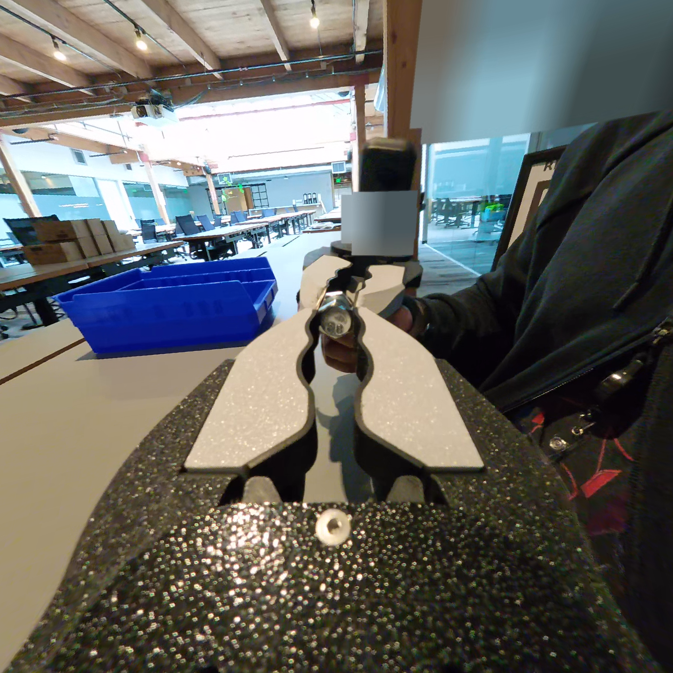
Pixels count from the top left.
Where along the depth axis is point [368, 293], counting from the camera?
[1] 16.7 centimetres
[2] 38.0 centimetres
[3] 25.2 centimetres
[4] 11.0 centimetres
[1]
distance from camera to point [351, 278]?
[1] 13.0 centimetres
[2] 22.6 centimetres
[2]
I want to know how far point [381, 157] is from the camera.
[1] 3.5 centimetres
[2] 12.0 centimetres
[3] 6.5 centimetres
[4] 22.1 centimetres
[4]
